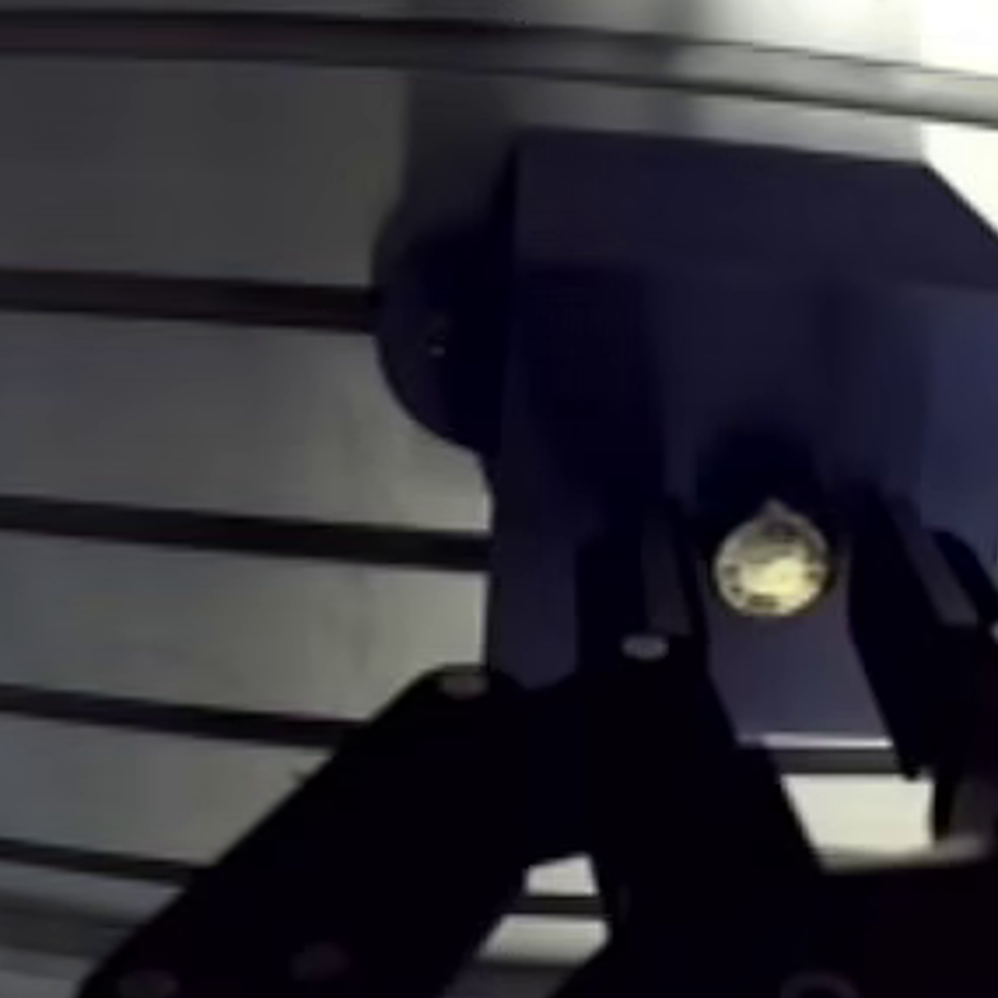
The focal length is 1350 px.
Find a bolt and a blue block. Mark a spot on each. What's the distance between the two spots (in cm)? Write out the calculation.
Bolt: at (775, 562), depth ≈ 17.6 cm
Blue block: at (758, 344), depth ≈ 17.2 cm
Difference in the image plane ≈ 2.9 cm
Depth difference = 17.6 - 17.2 = 0.4 cm
Straight-line distance = sqrt(difference in the image plane^2 + depth difference^2) = sqrt(2.9^2 + 0.4^2) = 2.9 cm
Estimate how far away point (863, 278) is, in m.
0.171
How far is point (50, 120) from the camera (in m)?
0.229
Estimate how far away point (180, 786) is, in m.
0.296
